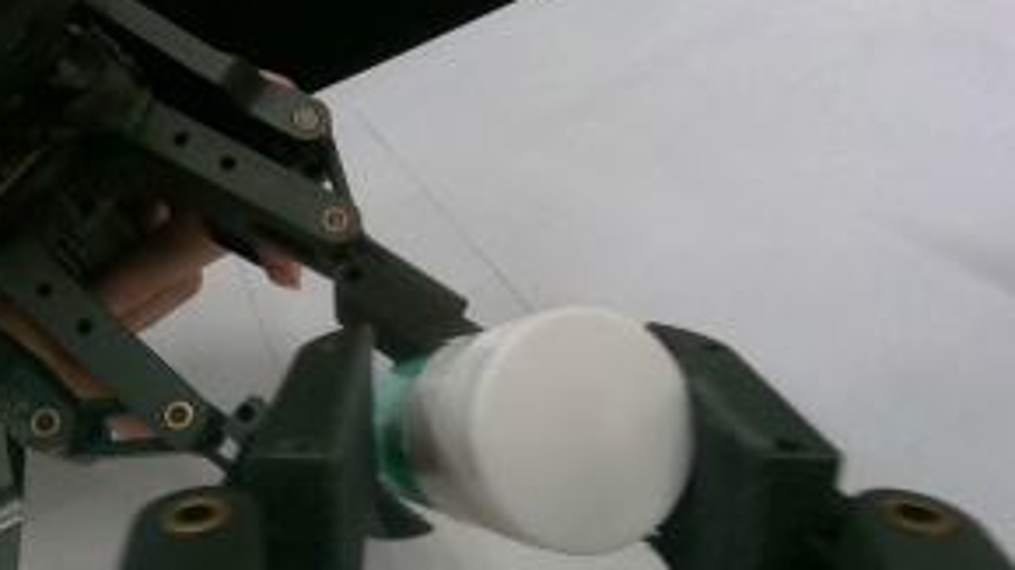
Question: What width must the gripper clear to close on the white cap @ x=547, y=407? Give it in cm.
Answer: The white cap @ x=547, y=407: about 3.5 cm.

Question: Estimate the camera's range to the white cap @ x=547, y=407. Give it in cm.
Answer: Maybe 8.3 cm.

